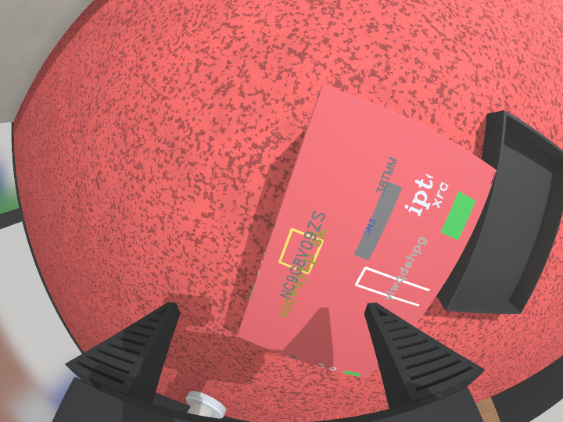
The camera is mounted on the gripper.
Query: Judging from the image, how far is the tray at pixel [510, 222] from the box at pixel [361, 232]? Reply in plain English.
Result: Close to 7.7in.
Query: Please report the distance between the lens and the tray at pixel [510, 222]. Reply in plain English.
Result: Looks like 6.0in.
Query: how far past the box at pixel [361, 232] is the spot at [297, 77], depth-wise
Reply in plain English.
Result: The spot at [297, 77] is farther by 1.9in.
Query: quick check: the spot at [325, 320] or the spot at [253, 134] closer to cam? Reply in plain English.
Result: The spot at [325, 320] is in front.
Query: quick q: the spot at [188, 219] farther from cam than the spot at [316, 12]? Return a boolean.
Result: true
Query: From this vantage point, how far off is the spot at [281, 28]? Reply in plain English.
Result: I'd estimate 6.5in.
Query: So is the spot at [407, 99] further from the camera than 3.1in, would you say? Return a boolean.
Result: true
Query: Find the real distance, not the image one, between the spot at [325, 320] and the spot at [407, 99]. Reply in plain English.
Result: Estimated: 7.5in.
